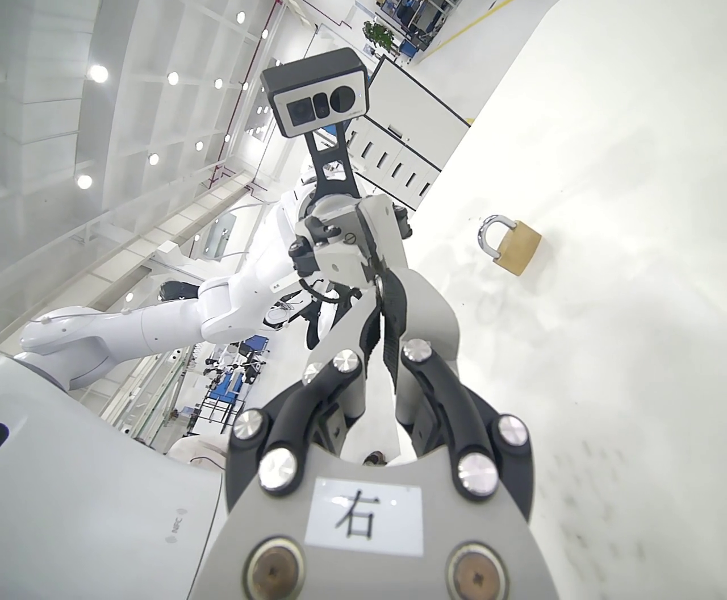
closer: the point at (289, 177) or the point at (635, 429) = point at (635, 429)
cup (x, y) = Not in view.
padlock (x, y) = (517, 248)
